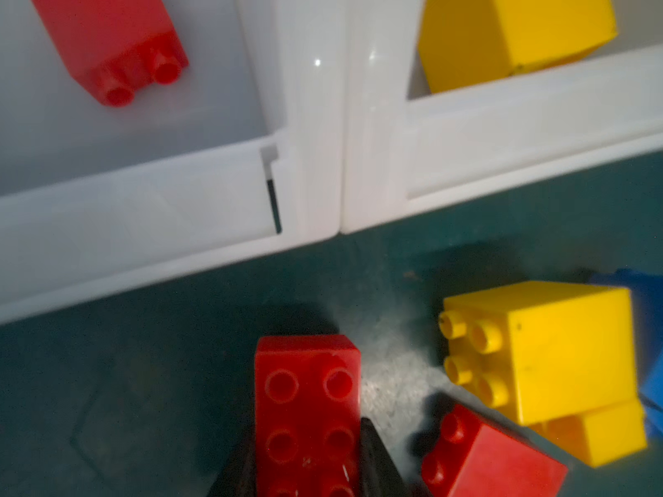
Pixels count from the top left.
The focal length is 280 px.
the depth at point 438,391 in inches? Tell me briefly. The z-distance from the camera to point 438,391 is 4.4 inches.
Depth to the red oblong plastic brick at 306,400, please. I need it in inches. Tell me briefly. From the lens, the red oblong plastic brick at 306,400 is about 3.0 inches away.
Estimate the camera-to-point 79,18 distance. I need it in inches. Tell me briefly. Relative to the camera, point 79,18 sits at a depth of 2.9 inches.
